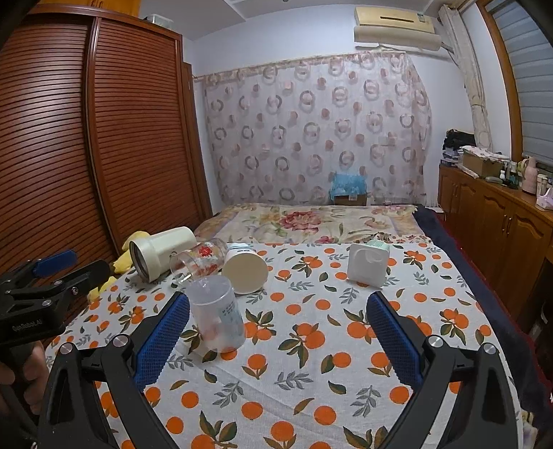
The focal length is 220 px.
> What distance separates the spot at 342,168 from the camera, in m?
2.07 m.
> Between the spot at 218,118 and the spot at 400,107, which is at greater depth?
The spot at 218,118.
> closer to camera: the spot at 269,341 or the spot at 257,195?
The spot at 269,341.
> For this image, determine the depth of the spot at 416,73. Answer in m.
1.45 m.
> Depth of the spot at 342,215 from the viewer, in m?
1.34 m.
> How distant is the spot at 342,215 from the spot at 269,341, in m?
1.19 m.
